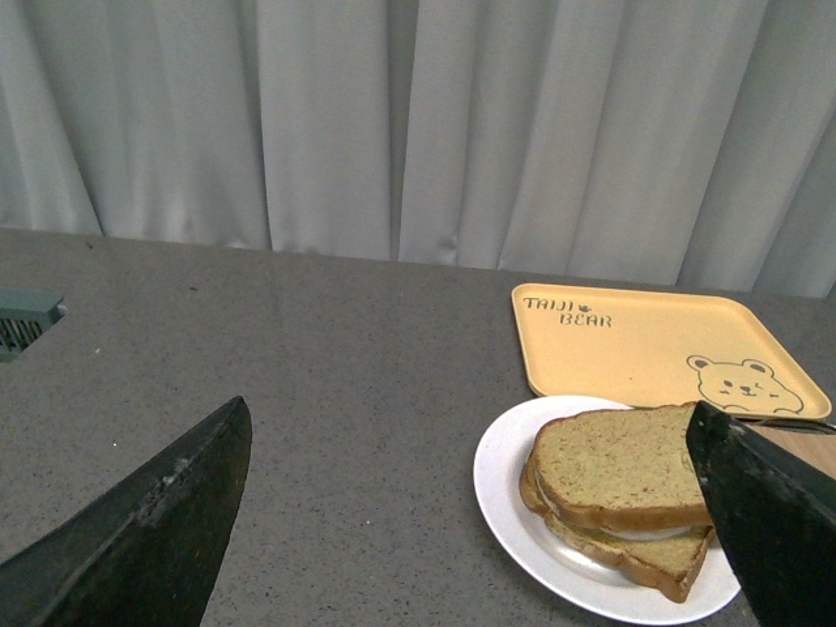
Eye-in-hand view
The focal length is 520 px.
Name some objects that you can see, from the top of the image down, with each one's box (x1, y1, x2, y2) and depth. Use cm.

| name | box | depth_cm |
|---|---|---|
| gray curtain | [0, 0, 836, 297] | 62.9 |
| yellow bear tray | [512, 283, 832, 419] | 61.2 |
| white plate | [474, 396, 739, 626] | 42.8 |
| bread sandwich | [520, 404, 715, 602] | 35.0 |

